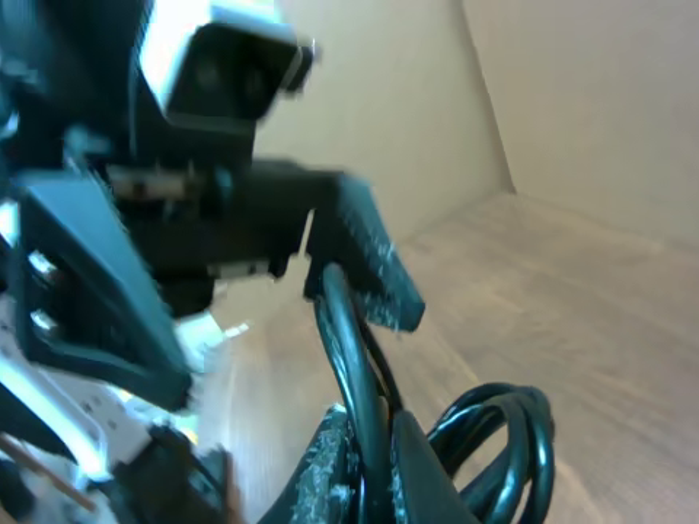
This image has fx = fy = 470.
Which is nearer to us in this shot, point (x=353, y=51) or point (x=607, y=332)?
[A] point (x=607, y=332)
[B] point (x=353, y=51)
A
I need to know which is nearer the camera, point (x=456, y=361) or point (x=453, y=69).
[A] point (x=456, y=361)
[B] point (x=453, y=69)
A
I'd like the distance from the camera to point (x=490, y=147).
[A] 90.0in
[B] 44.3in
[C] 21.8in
B
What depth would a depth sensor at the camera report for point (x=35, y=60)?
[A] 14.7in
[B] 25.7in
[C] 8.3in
C
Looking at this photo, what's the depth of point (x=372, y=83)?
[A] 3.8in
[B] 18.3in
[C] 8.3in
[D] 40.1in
D
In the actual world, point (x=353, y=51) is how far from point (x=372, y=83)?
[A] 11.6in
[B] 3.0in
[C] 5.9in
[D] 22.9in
B
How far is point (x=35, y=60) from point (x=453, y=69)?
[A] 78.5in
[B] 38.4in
B
